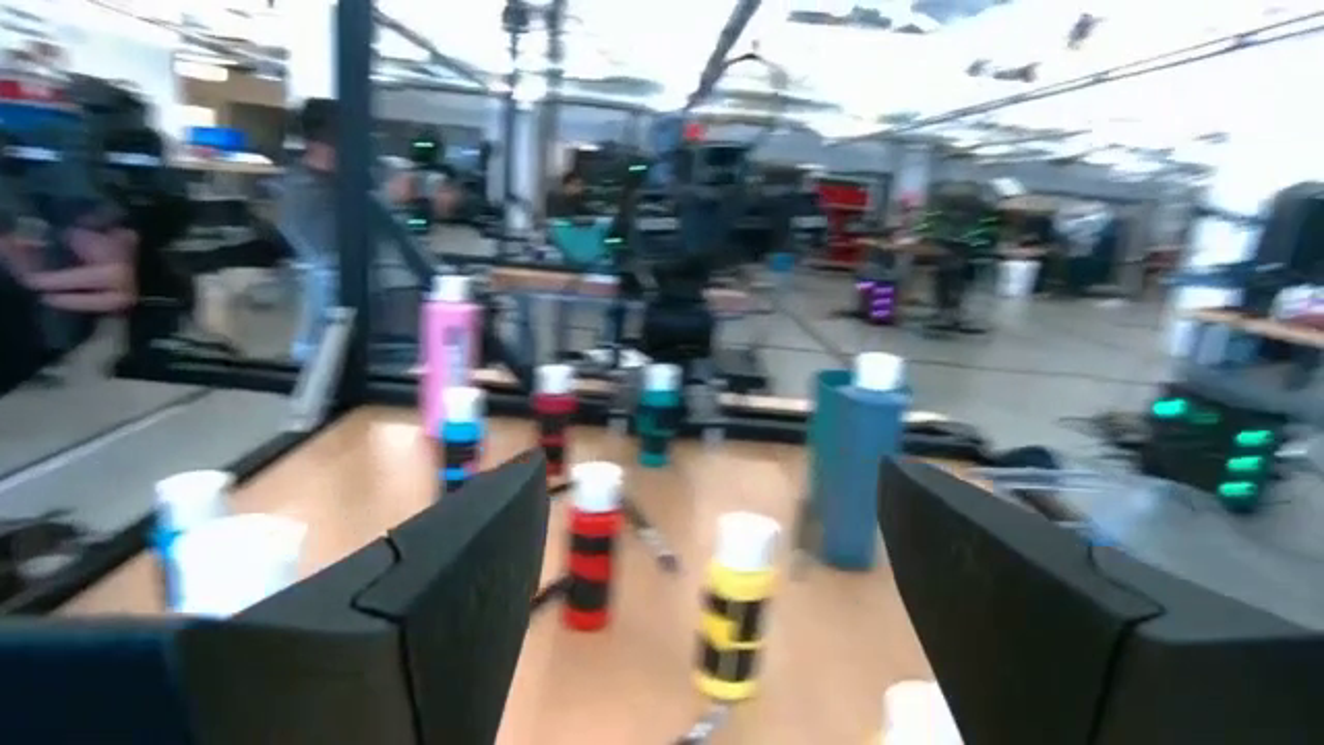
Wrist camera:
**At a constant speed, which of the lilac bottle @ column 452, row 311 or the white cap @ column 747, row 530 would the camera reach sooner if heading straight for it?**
the white cap

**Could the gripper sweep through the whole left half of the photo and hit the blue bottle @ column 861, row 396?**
no

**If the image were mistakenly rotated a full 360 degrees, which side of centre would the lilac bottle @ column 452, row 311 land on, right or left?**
left

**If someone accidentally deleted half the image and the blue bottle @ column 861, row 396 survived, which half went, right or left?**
left

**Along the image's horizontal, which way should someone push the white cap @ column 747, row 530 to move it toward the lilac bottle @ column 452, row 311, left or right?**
left

